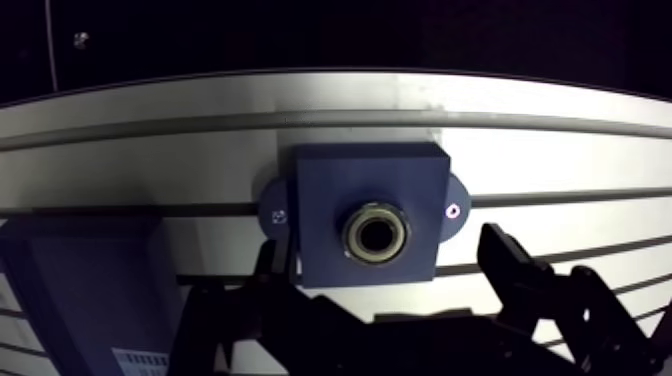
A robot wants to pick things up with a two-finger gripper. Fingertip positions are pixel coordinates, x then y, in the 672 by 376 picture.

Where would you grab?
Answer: [[286, 213], [447, 208]]

